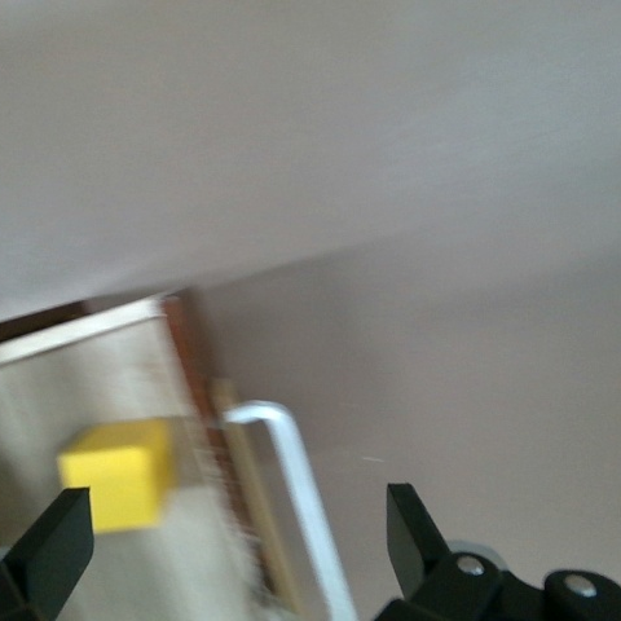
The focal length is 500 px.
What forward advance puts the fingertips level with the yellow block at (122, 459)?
Looks like 11.8 centimetres.
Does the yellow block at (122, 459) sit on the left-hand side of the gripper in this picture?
Yes
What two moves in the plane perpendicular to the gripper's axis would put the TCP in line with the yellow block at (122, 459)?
Move 7.4 centimetres left and 3.8 centimetres down.
